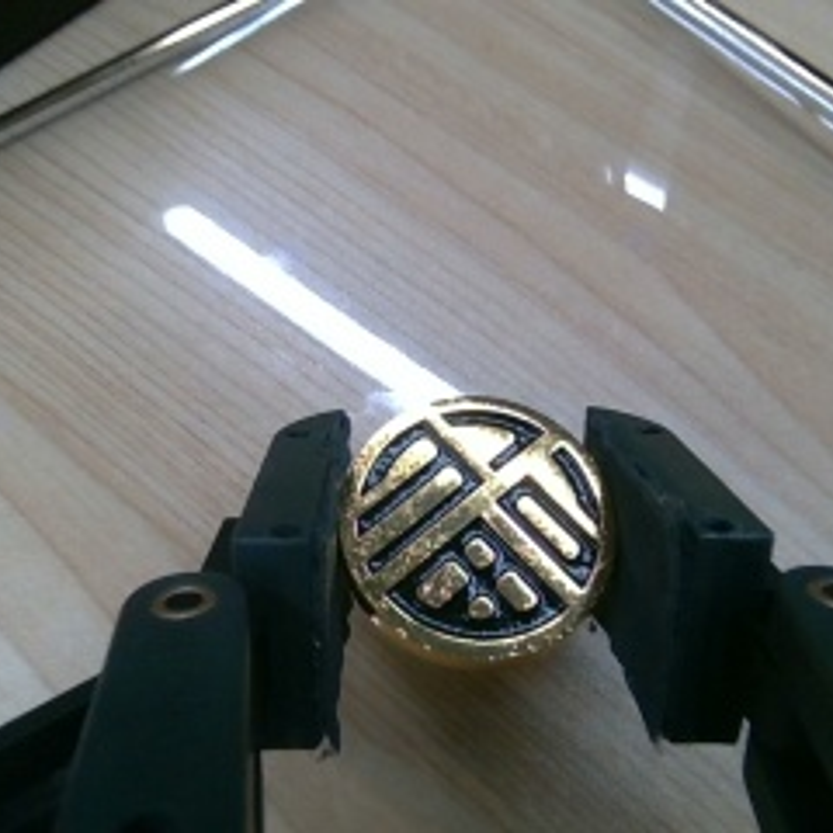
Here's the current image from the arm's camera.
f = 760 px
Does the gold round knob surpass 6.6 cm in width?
nope
